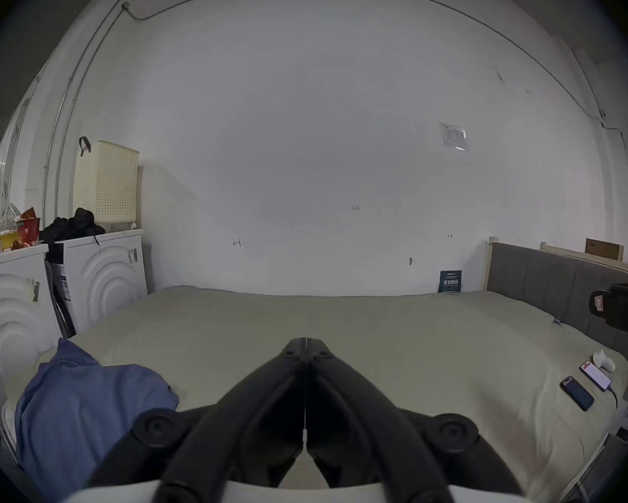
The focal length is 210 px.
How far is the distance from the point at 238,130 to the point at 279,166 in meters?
0.333

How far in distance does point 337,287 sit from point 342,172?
618mm

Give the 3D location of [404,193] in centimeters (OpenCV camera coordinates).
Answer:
(50.0, -32.1, 109.1)

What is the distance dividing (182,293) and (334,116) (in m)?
1.278

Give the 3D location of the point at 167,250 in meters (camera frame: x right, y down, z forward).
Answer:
(-0.901, -0.003, 1.114)

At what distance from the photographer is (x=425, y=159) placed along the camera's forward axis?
1.064m

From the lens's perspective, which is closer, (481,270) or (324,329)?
(324,329)

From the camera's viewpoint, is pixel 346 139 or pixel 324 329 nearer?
pixel 324 329

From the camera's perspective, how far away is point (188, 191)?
41.92 inches

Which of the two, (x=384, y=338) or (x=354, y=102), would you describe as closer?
(x=384, y=338)

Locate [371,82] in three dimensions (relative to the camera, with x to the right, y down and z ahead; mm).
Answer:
(353, -1009, 985)

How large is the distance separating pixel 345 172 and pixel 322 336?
81.0cm

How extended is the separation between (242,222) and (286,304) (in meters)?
0.495

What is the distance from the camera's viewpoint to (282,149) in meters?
1.044

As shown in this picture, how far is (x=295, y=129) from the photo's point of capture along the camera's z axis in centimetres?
102.8

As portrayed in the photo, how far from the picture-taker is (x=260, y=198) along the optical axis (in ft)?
3.550

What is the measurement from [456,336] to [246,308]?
0.860 meters

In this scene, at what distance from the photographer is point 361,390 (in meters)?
0.067

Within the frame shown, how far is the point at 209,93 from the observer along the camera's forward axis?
969 mm

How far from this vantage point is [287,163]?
1.056 m

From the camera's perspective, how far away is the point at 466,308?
85.2 cm
